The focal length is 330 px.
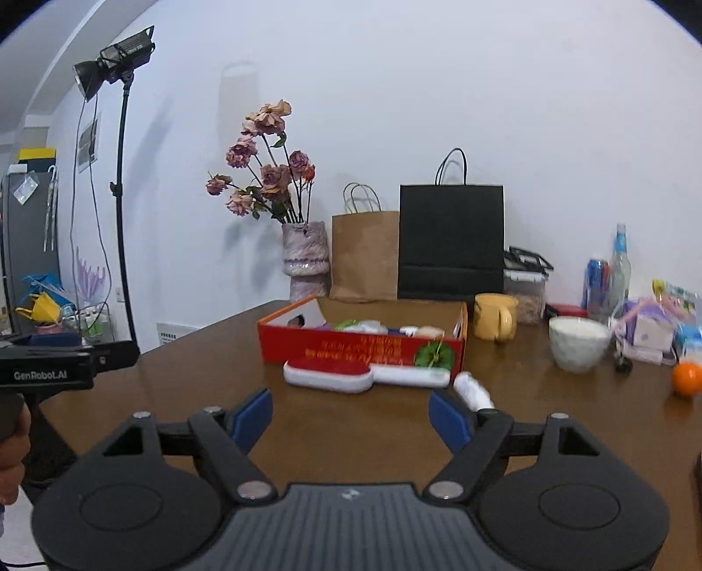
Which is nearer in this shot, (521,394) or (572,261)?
(521,394)

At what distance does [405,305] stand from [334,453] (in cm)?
40.5

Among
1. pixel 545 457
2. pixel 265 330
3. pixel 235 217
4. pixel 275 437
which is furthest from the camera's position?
pixel 235 217

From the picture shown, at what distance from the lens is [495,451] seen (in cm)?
7.0

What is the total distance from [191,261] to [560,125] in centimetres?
135.4

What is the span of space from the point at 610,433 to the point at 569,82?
86.7 centimetres

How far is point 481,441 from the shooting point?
0.075 m

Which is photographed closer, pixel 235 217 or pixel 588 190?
pixel 588 190

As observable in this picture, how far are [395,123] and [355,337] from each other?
656mm

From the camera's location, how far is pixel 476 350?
1.840 feet

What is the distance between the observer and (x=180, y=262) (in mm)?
1216

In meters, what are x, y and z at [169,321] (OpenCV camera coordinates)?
(-0.846, 0.023, 1.334)

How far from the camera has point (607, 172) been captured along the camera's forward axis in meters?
0.598

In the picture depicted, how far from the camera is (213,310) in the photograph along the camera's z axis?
1.205 metres

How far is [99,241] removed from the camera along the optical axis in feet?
4.814

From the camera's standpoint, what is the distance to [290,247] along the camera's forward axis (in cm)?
86.1

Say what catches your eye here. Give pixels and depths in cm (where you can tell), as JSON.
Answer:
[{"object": "red-and-white brush", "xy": [364, 378], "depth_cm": 42.6}, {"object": "orange", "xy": [687, 378]}, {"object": "stand", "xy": [119, 66]}, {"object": "white bottle", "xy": [472, 391], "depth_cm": 36.8}]

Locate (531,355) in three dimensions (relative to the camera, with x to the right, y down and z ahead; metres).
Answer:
(0.320, 0.069, 0.524)
